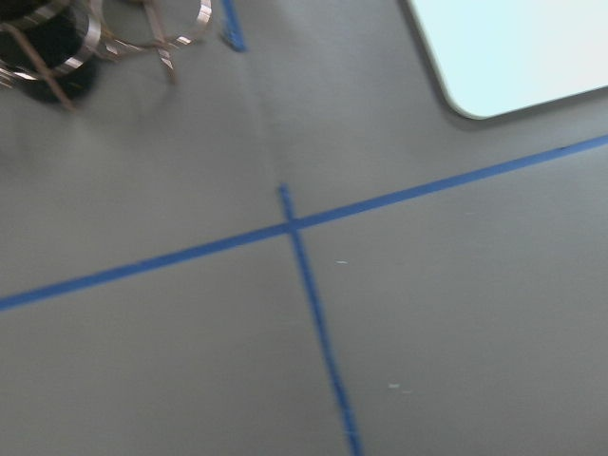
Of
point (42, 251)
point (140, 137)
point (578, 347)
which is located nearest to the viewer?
point (42, 251)

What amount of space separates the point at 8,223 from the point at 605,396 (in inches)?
21.55

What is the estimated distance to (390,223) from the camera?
16.12 inches

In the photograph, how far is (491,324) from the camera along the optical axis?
16.06 inches

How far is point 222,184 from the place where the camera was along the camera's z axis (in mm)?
386

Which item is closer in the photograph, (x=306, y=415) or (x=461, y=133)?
(x=306, y=415)

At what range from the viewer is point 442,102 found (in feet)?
1.464

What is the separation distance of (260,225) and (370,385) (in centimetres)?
16.6

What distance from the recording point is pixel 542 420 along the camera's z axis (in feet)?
1.307

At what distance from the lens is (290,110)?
1.356 ft

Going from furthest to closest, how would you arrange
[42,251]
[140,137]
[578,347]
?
[578,347] → [140,137] → [42,251]

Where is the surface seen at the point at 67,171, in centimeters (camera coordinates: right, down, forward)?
(-19.5, -4.9, 36.4)

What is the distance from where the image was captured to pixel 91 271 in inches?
13.82

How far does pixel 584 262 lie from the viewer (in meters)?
0.441

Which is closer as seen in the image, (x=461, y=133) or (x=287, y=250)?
(x=287, y=250)

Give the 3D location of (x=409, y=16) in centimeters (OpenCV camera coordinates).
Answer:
(11.0, -22.3, 46.1)

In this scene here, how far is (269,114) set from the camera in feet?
1.340

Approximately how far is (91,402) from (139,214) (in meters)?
0.149

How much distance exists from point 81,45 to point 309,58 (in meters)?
0.200

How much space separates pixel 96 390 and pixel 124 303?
6.7cm

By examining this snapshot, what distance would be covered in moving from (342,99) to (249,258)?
17.9 centimetres

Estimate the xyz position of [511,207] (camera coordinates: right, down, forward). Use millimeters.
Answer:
(205, -23, 437)

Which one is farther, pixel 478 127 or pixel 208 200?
pixel 478 127
